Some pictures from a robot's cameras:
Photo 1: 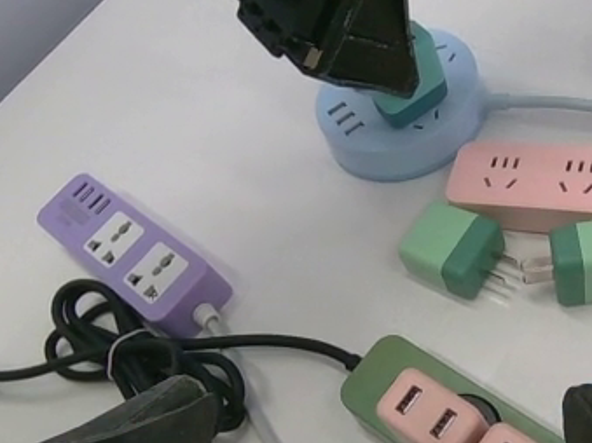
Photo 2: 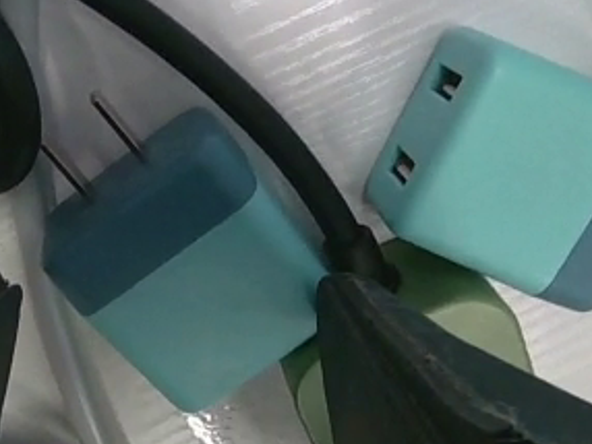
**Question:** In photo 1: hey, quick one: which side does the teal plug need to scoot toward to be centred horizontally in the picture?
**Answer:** Left

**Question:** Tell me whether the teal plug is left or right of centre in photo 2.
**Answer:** Left

